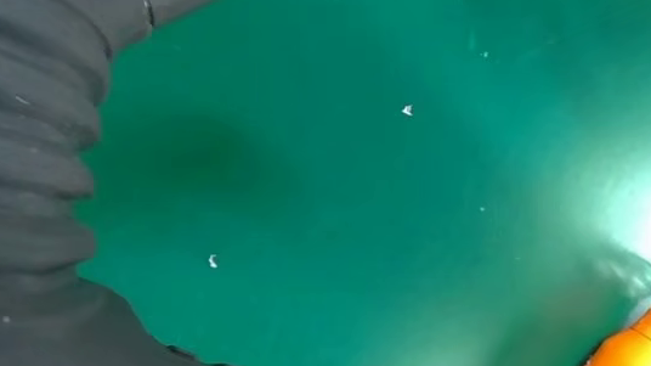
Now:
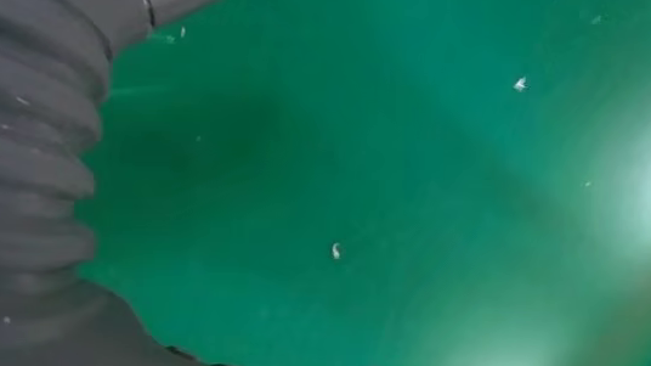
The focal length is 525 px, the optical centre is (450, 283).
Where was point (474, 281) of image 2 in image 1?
[364, 297]
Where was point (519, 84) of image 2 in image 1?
[407, 110]
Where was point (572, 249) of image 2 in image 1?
[469, 271]
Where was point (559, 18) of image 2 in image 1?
[447, 51]
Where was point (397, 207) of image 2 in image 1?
[280, 221]
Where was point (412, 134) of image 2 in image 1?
[294, 151]
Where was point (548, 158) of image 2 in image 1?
[440, 182]
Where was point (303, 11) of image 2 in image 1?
[173, 27]
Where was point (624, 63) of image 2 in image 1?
[517, 97]
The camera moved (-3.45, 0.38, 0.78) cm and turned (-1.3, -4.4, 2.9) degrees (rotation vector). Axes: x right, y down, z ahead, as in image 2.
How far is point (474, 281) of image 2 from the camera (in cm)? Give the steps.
In image 1: (364, 297)
Lens distortion: small
With the camera's turn undone = (364, 297) rotated by (1.3, 4.4, -2.9) degrees = (405, 288)
Parallax in x = 405 - 474 = -69 px
Pixels from centre = 405 - 450 = -45 px
Depth = (focal length × move right - pixels from centre × move ahead) / parallax = (525 × (-3.45) - (-45) × 0.78) / (-69) = (-1811.25 - (-35.1)) / (-69) = -1776.15 / (-69) = 25.7 cm
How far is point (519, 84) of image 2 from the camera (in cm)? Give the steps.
In image 1: (407, 110)
Lens distortion: small
With the camera's turn undone = (407, 110) rotated by (1.3, 4.4, -2.9) degrees = (438, 99)
Parallax in x = 438 - 519 = -81 px
Pixels from centre = 438 - 450 = -12 px
Depth = (focal length × move right - pixels from centre × move ahead) / parallax = (525 × (-3.45) - (-12) × 0.78) / (-81) = (-1811.25 - (-9.36)) / (-81) = -1801.89 / (-81) = 22.2 cm
